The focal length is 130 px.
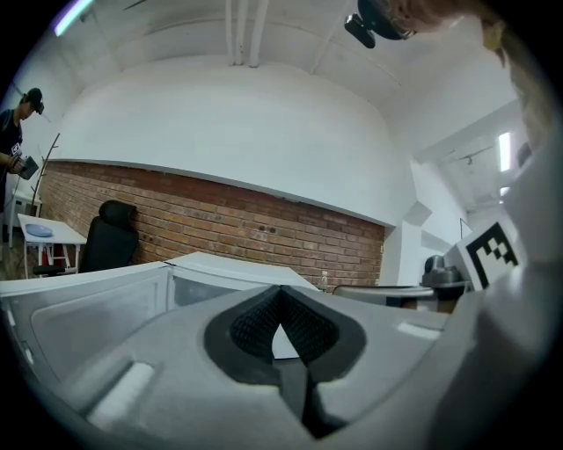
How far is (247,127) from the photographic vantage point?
0.77m

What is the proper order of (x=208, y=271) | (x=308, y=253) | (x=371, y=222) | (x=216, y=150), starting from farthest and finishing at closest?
(x=371, y=222) → (x=308, y=253) → (x=216, y=150) → (x=208, y=271)

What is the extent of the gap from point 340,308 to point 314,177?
2.855 feet

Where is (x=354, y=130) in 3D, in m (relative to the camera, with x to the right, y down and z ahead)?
(0.672, -0.866, 0.990)

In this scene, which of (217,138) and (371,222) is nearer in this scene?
(217,138)

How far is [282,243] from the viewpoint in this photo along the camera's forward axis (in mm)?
880

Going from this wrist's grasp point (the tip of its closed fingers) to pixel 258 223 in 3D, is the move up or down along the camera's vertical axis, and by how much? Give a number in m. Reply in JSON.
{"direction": "up", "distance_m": 0.053}

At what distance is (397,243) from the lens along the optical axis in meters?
0.98

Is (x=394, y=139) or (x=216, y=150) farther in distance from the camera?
(x=394, y=139)

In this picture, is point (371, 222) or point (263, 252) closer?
point (263, 252)

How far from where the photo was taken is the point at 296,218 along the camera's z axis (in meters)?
0.92

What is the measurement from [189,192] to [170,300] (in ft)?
2.33

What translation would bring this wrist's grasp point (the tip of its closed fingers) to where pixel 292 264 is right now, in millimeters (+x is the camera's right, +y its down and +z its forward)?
(66, 223, 768)

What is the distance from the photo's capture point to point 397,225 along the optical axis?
1.01 m

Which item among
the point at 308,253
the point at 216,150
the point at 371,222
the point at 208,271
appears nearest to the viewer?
the point at 208,271

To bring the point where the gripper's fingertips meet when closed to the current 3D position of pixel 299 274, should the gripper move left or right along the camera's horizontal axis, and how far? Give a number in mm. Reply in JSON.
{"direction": "right", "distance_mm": 117}

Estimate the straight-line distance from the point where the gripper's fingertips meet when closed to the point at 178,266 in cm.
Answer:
35.4

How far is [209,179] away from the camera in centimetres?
75.3

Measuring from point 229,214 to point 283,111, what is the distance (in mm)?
893

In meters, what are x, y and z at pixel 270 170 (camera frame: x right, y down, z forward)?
(-0.067, -0.321, 0.773)

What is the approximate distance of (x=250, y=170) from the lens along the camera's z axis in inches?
29.35

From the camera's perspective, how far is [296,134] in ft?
2.77

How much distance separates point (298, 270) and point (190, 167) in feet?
3.14

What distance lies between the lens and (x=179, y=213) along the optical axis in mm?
744

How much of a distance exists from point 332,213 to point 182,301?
40.29 inches

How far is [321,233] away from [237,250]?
602 millimetres

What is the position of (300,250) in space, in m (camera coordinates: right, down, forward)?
(0.131, 0.190, 0.901)
